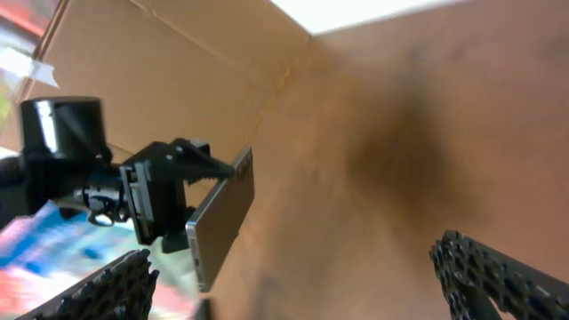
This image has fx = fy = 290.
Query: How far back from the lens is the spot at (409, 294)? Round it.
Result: The spot at (409, 294) lies at roughly 0.29 metres from the camera.
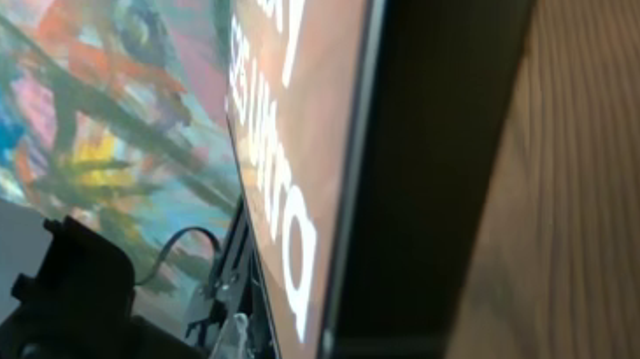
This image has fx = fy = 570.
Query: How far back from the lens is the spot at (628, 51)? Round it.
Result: The spot at (628, 51) lies at roughly 0.34 metres from the camera.
